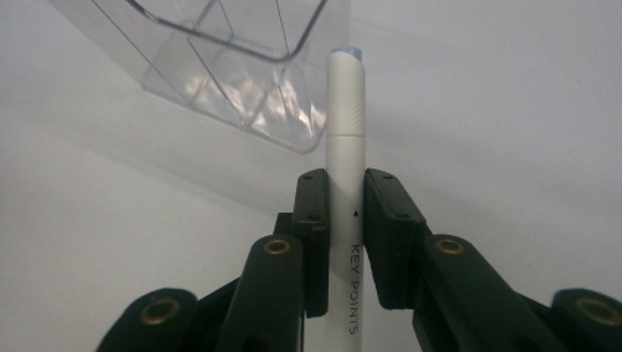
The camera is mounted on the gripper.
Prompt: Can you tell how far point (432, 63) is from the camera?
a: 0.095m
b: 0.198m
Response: b: 0.198m

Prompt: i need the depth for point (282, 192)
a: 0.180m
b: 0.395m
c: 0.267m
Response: a: 0.180m

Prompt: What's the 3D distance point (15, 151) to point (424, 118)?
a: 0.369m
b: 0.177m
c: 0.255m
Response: c: 0.255m

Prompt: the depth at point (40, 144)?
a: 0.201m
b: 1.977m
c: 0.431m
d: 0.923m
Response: a: 0.201m

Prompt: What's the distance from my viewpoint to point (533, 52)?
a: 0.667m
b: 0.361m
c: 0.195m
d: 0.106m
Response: c: 0.195m

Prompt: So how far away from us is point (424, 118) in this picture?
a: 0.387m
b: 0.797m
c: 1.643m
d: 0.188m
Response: d: 0.188m

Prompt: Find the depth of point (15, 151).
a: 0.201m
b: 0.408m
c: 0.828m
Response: a: 0.201m

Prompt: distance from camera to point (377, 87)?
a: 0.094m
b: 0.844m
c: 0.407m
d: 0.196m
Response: d: 0.196m

